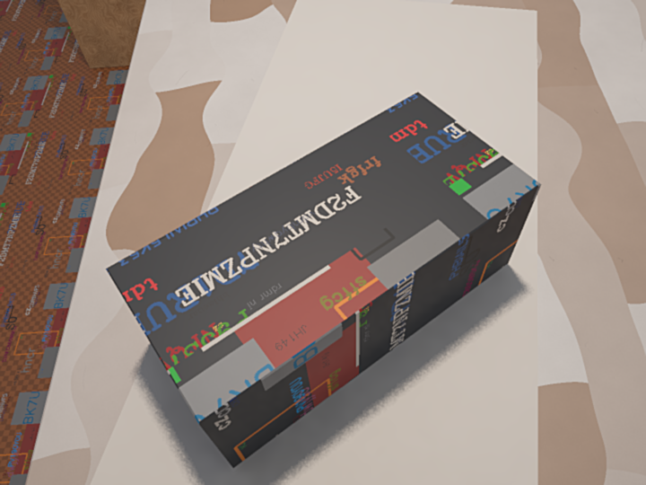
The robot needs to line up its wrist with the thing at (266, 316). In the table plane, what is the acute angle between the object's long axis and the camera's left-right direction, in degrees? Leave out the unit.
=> 36
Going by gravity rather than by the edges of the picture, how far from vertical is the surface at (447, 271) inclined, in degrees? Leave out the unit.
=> 0
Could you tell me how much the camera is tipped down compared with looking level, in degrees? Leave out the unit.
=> 55
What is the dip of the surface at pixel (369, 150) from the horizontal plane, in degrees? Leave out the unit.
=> 0
